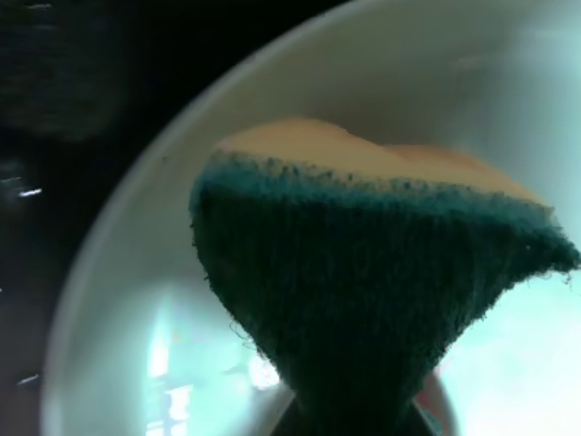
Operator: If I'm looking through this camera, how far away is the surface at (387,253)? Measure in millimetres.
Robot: 61 millimetres
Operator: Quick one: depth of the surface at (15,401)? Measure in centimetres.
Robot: 11.5 centimetres
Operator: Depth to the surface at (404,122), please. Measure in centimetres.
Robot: 9.5 centimetres
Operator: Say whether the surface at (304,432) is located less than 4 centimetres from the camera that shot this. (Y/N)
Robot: N
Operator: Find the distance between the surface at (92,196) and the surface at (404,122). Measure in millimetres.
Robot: 66 millimetres
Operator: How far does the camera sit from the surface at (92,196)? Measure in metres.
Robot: 0.103 metres
